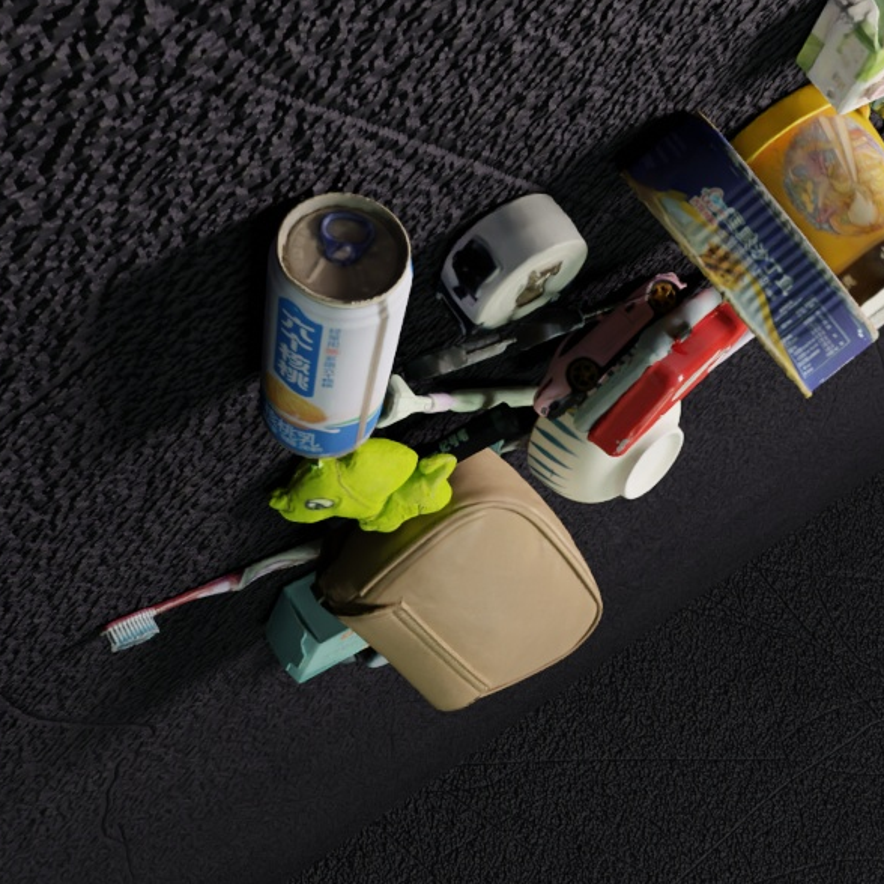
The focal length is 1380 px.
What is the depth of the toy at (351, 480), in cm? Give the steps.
Edge pixels: (290, 479), (451, 497)
Real size parallel to the image plane ~ 9.0 cm
Size in the image = sqrt((451 - 290)**2 + (497 - 479)**2) = 162 px
Depth = focal length * real size / size in the image = 1380 * 9.0 / 162 = 76.7 cm
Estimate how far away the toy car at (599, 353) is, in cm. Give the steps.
Edge pixels: (675, 273), (537, 414)
Real size parallel to the image plane ~ 12.1 cm
Size in the image = sqrt((675 - 537)**2 + (414 - 273)**2) = 197 px
Depth = focal length * real size / size in the image = 1380 * 12.1 / 197 = 84.8 cm
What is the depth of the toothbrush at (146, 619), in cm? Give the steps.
Edge pixels: (105, 640), (320, 553)
Real size parallel to the image plane ~ 14.0 cm
Size in the image = sqrt((320 - 105)**2 + (640 - 553)**2) = 232 px
Depth = focal length * real size / size in the image = 1380 * 14.0 / 232 = 83.3 cm
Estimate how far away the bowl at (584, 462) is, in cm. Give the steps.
Edge pixels: (526, 455), (683, 445)
Real size parallel to the image plane ~ 10.7 cm
Size in the image = sqrt((683 - 526)**2 + (455 - 445)**2) = 157 px
Depth = focal length * real size / size in the image = 1380 * 10.7 / 157 = 94.1 cm
